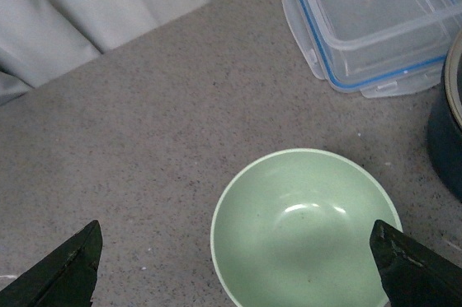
In image coordinates, the green bowl at (294,217) lies on the following side of the gripper: right.
Since the green bowl at (294,217) won't move, the container at (377,19) must go to the left in the image to meet it.
the on-screen vertical direction for getting the container at (377,19) to the green bowl at (294,217) is down
